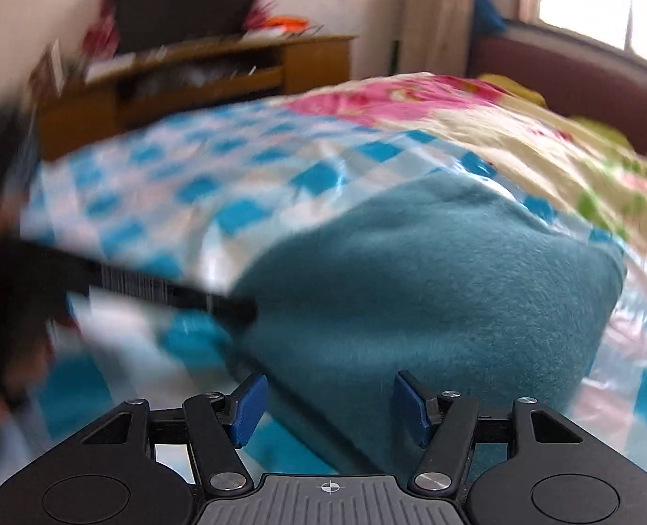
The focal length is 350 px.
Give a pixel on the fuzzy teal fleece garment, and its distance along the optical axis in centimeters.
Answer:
(424, 290), 16.6 centimeters

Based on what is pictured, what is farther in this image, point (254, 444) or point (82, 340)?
point (82, 340)

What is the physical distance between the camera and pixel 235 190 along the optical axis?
1.327ft

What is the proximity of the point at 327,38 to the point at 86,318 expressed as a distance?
137.1 cm

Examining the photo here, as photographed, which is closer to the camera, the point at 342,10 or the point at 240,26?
the point at 240,26

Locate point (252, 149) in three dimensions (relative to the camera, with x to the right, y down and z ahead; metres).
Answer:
(-0.108, -0.173, 0.507)

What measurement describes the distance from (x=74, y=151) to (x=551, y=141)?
4.255 feet

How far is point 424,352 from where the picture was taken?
0.15 meters

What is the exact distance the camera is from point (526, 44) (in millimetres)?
1468

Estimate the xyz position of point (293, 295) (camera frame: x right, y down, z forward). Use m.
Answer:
(-0.018, 0.020, 0.210)

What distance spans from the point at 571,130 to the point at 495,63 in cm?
122.2

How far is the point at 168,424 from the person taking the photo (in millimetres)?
77

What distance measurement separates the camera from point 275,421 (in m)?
0.20

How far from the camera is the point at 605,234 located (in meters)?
0.36

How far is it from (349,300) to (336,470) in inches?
3.87

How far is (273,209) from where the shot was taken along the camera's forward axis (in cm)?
36.3

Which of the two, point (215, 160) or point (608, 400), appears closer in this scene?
point (608, 400)

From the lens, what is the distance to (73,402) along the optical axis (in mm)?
165
